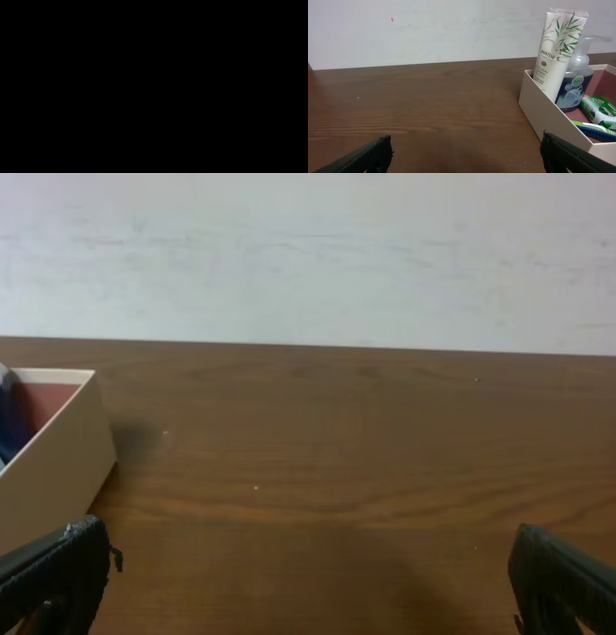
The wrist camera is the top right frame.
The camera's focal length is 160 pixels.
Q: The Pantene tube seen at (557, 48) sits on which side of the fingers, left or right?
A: right
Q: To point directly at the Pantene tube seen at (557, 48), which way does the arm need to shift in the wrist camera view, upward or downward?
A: up
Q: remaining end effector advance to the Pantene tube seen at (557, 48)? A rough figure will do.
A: around 177 mm
